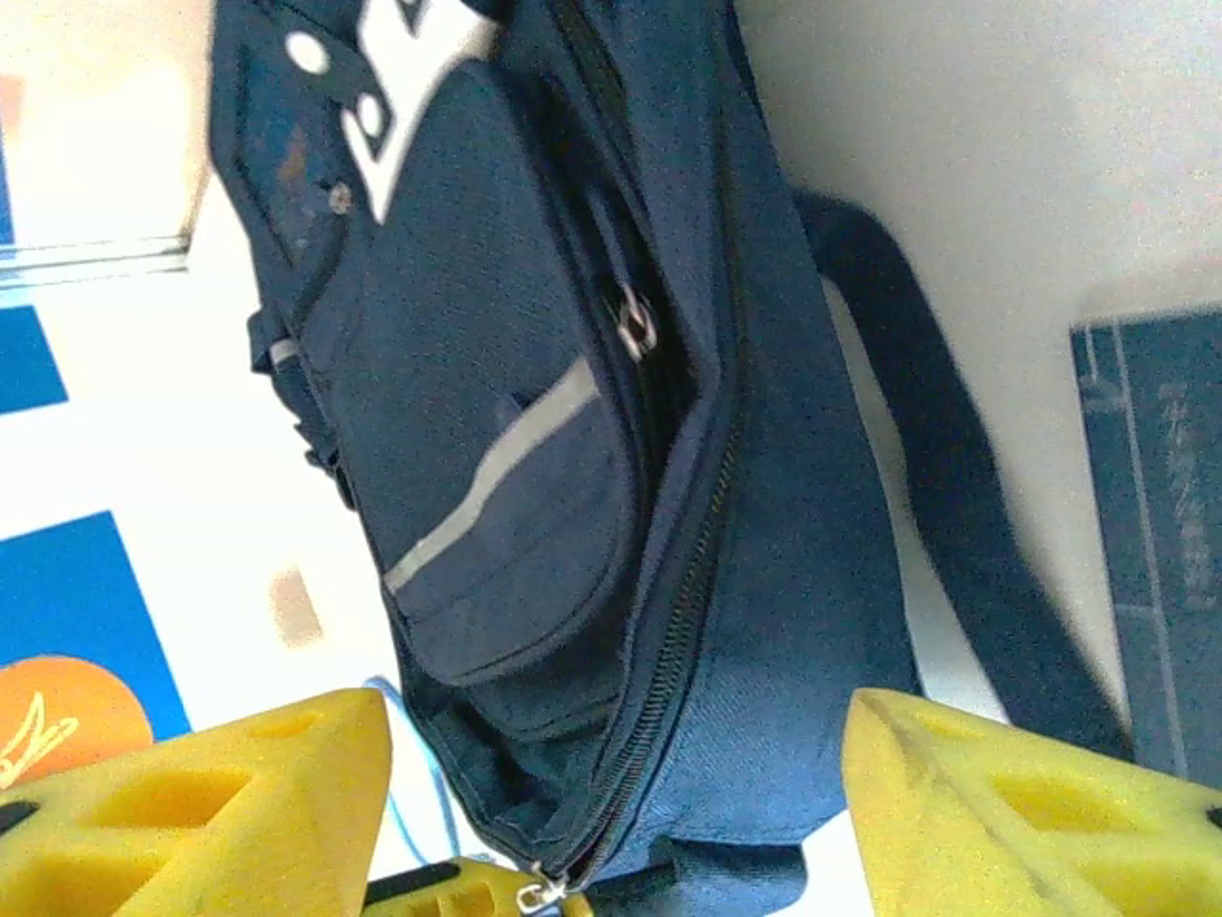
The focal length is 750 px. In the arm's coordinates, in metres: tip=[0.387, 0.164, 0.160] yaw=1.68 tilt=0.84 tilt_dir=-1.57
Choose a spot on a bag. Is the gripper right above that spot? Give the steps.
Bag: pixel (573, 383)
Spot straight below the gripper: (1055, 449)
Error right in the picture ≈ -0.087 m
Error up in the picture ≈ 0.014 m
Picture right, in the arm's axes = (cos(yaw), sin(yaw)) = (cos(1.68), sin(1.68)) = (-0.109, 0.994)
Picture up, in the arm's axes = (-sin(yaw), cos(yaw)) = (-0.994, -0.109)
Move = error right * picture right + error up * picture up = -0.087 * (-0.109, 0.994) + 0.014 * (-0.994, -0.109) = (-0.004, -0.088) m
Target = tip + move = (0.387, 0.164) + (-0.004, -0.088) = (0.383, 0.076) m
Length of the move = sqrt((-0.004)^2 + (-0.088)^2) = 0.088 m
Lined up (within 0.02 m)? 0.088 >= 0.02, so no
